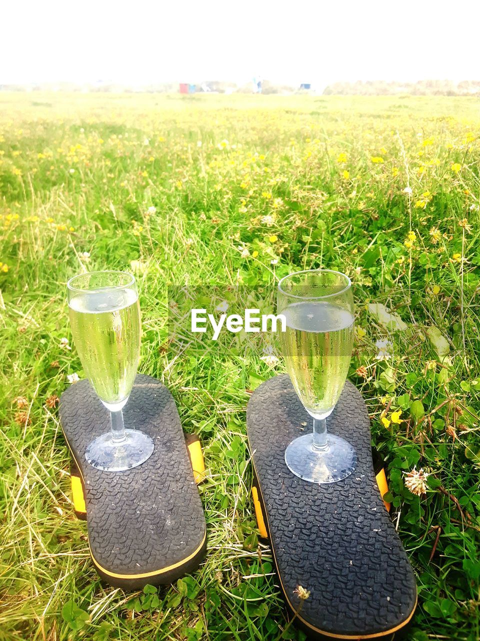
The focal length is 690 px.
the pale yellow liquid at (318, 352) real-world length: 0.08 metres
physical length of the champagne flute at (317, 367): 0.16 metres
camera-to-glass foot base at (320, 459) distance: 0.58 metres
